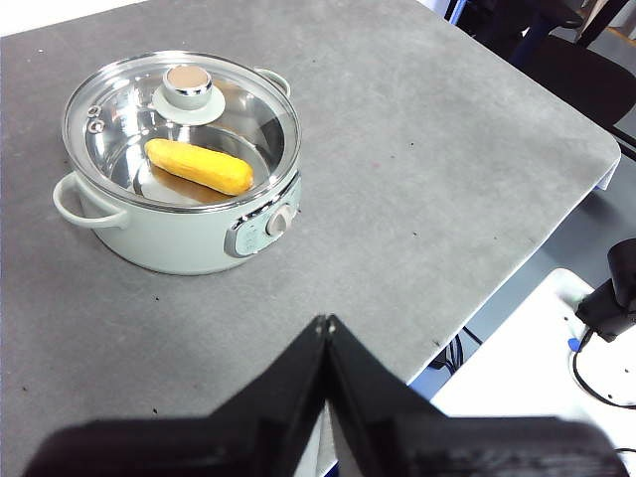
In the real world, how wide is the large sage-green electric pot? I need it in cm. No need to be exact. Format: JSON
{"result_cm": 23}
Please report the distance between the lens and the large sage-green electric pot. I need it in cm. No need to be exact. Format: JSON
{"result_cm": 44}
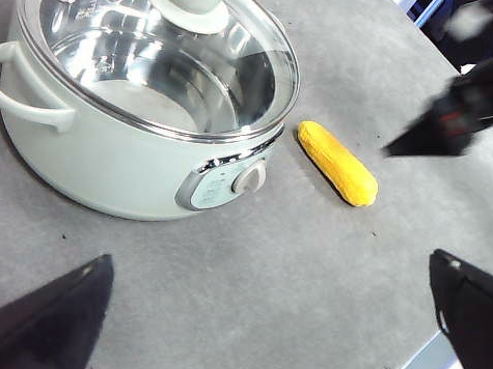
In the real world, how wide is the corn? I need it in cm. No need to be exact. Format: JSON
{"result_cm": 4}
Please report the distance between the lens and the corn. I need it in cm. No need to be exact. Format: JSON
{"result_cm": 58}
